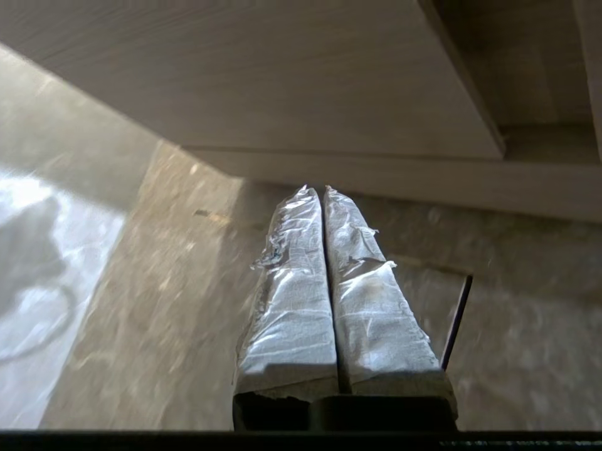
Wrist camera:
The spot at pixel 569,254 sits 9.2 in from the camera.
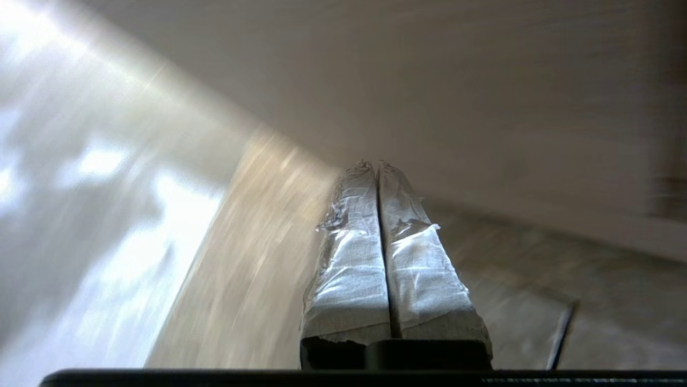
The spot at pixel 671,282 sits 7.9 in from the camera.
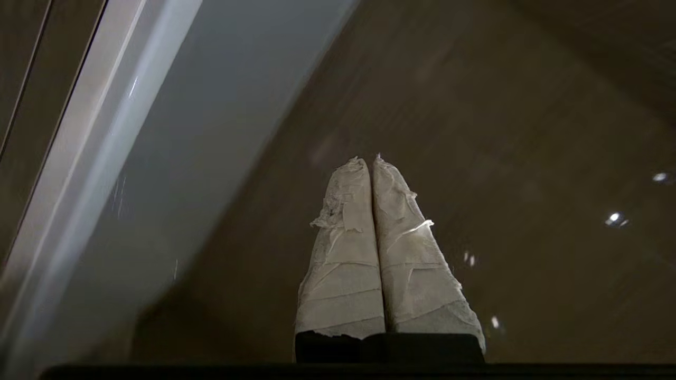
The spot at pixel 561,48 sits 34.9 in from the camera.
